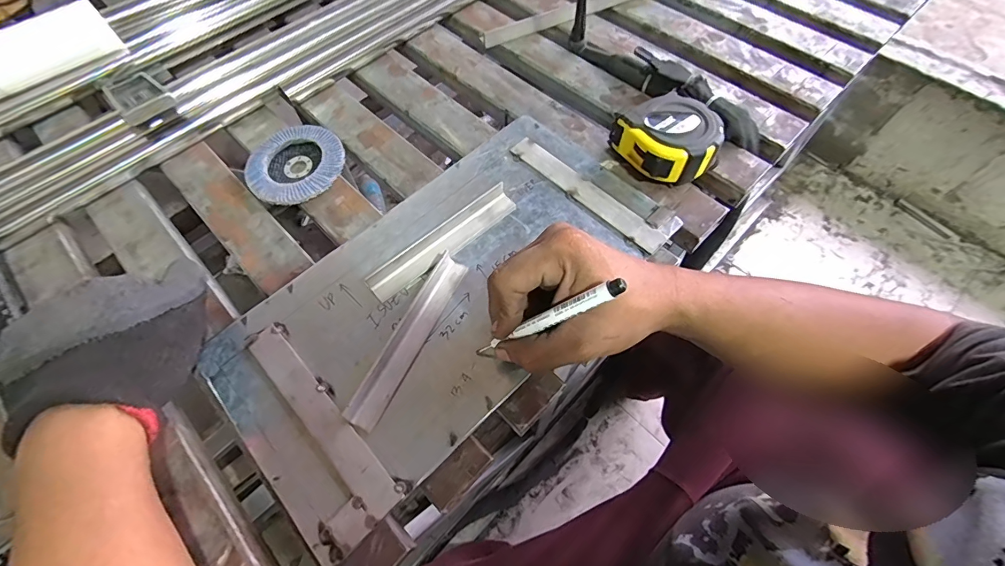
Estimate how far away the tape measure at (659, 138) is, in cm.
41.2
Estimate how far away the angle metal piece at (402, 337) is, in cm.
33.7
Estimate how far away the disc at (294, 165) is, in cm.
43.6
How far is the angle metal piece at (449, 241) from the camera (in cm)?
37.8
